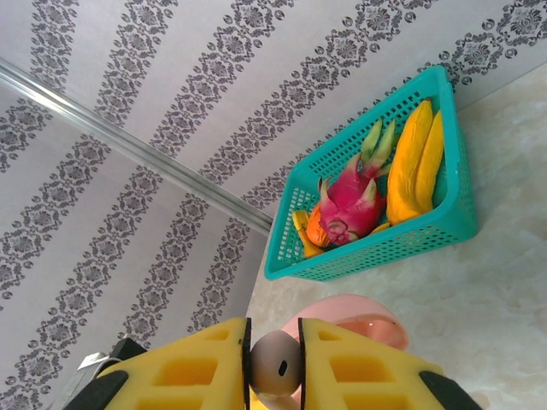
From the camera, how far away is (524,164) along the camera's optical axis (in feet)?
1.314

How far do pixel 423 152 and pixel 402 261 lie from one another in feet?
0.524

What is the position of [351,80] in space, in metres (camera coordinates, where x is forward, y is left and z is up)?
(0.544, -0.127, 0.208)

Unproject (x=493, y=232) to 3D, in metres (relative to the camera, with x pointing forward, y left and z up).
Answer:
(0.390, -0.258, -0.028)

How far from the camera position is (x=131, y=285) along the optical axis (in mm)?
718

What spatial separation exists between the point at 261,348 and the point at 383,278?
44.4cm

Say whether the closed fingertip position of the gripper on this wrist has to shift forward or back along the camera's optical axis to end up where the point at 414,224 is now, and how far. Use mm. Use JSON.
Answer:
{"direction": "forward", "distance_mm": 262}

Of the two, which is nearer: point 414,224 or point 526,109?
point 414,224

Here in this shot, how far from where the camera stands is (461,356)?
1.152 ft

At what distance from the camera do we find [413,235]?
0.399 meters

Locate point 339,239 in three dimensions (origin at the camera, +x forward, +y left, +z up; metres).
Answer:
(0.521, -0.102, -0.048)

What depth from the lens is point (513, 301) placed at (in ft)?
1.105

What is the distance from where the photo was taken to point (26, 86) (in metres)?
0.719

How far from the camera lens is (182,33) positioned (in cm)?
55.1

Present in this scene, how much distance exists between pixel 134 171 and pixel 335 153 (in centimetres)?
48.2

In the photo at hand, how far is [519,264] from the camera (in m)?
0.350

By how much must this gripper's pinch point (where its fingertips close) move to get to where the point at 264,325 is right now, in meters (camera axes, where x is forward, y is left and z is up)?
(0.602, 0.020, -0.208)

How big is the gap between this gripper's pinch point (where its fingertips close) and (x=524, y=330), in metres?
0.337

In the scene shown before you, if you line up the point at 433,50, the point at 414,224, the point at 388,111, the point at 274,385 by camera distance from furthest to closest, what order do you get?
the point at 388,111
the point at 433,50
the point at 414,224
the point at 274,385

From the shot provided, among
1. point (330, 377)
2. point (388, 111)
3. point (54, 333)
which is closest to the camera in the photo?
point (330, 377)

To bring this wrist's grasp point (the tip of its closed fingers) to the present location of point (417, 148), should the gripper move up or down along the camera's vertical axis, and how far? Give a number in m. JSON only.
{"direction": "up", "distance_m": 0.121}

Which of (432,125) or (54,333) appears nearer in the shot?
(432,125)

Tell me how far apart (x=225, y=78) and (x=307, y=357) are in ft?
1.984

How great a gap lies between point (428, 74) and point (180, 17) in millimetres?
387

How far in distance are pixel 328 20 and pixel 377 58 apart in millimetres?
92

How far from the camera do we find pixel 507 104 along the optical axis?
18.28 inches
